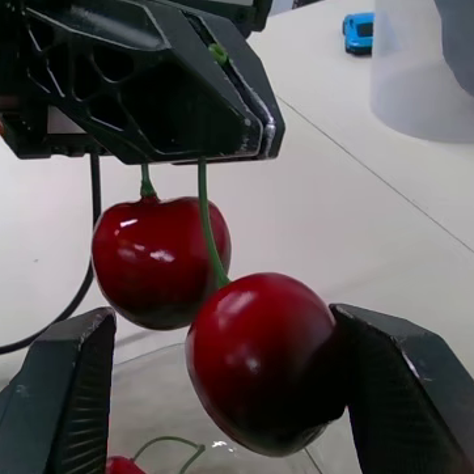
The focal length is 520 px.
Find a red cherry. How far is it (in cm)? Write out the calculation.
Pixel: (152, 267)
Endpoints: (139, 201), (165, 329)
Span in pixels = √((165 - 139)² + (329 - 201)²) = 131 px
Real span ≈ 2.8 cm
Distance = focal length × real span / span in pixels = 520 × 2.8 / 131 = 11.1 cm
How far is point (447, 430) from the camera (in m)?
0.06
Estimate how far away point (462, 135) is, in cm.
42.6
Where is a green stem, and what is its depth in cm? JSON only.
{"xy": [221, 279], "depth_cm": 10.0}
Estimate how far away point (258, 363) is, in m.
0.08
